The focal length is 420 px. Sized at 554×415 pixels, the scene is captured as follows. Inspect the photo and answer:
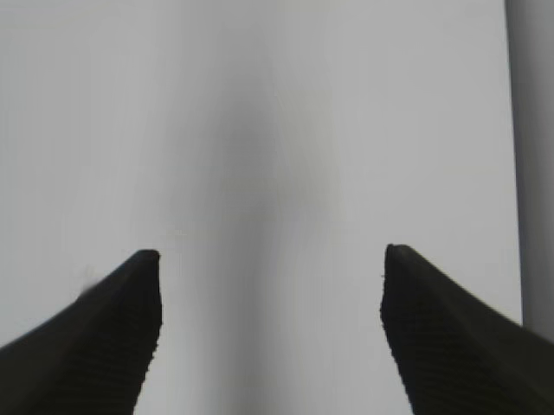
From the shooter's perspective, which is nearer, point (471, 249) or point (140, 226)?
point (140, 226)

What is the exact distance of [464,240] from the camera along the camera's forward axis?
1.118ft

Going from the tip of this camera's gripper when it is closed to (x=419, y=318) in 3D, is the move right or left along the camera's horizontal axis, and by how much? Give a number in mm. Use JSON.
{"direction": "right", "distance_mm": 33}

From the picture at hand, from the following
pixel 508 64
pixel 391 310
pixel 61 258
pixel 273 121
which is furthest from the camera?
pixel 508 64

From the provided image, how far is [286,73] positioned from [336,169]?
84 mm

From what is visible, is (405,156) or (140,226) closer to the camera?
(140,226)

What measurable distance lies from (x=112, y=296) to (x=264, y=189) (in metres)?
0.23

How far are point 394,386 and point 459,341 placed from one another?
27.2cm

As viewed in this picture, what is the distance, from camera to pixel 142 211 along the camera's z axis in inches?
11.64

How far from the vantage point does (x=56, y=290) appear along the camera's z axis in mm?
280

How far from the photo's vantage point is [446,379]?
8.3cm

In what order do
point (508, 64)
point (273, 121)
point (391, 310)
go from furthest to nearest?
point (508, 64)
point (273, 121)
point (391, 310)

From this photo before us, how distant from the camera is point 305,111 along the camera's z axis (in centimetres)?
32.8

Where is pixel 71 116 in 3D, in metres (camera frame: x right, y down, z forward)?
(-0.143, -0.052, 0.294)

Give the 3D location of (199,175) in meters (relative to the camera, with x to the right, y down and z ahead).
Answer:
(-0.057, -0.011, 0.306)

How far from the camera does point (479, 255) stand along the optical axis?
0.34m

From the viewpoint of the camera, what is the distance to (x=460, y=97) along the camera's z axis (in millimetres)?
357

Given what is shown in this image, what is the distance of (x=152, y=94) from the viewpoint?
1.007 feet

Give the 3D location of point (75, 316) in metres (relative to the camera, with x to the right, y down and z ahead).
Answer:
(-0.040, 0.024, 0.084)

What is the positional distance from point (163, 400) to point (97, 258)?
0.344ft

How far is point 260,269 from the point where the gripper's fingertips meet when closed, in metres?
0.19

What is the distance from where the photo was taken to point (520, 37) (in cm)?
38.9

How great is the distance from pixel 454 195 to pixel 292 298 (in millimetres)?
155

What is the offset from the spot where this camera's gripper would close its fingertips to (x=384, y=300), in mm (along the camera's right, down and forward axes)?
(31, 5, 0)

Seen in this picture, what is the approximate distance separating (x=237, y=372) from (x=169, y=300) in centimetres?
6.9

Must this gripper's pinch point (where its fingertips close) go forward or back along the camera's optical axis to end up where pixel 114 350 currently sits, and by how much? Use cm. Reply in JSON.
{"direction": "back", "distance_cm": 3.3}

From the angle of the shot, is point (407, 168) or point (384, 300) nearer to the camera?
point (384, 300)
